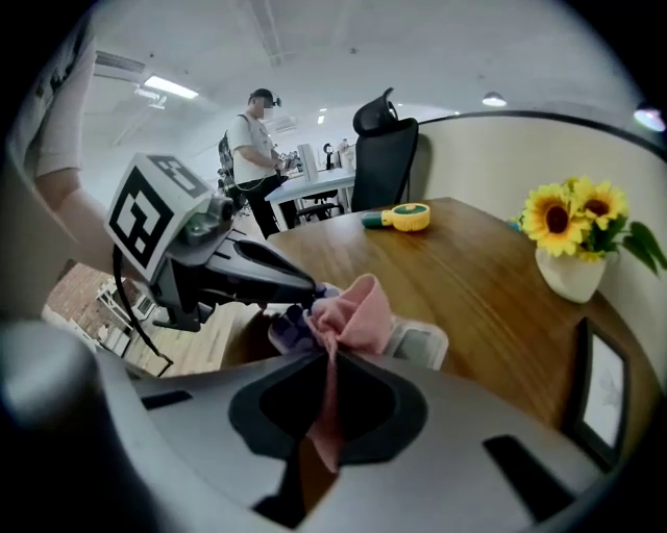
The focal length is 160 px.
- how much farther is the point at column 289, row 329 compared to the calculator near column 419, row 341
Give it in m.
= 0.034
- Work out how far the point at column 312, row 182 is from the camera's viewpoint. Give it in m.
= 1.170
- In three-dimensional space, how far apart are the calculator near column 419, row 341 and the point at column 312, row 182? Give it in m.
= 1.322
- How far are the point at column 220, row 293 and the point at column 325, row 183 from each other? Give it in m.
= 1.145
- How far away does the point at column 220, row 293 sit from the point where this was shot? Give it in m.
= 0.121
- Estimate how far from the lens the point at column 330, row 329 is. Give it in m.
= 0.114
